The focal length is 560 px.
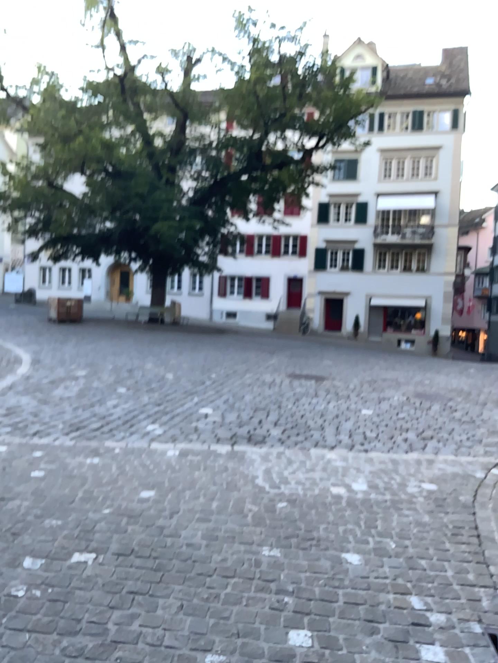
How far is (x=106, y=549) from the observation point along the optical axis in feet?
9.35

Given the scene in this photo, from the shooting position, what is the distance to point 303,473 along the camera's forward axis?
14.1ft

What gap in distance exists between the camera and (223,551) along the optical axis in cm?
292

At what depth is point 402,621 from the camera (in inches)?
95.0

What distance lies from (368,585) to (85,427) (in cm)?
299

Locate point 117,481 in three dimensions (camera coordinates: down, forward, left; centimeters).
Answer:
(108, 382, 90)

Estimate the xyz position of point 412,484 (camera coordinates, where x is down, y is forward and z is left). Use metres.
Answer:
(1.19, 4.15, -1.22)

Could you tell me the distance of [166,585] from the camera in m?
2.54

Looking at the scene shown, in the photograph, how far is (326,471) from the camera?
4375mm

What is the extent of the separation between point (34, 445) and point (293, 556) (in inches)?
93.4

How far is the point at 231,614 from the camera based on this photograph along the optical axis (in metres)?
2.35

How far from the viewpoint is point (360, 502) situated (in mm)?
3770

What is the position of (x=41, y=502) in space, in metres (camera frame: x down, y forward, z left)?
(1.08, 3.37, 1.25)

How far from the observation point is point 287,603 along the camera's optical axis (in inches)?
97.5

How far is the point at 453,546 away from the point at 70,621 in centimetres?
211
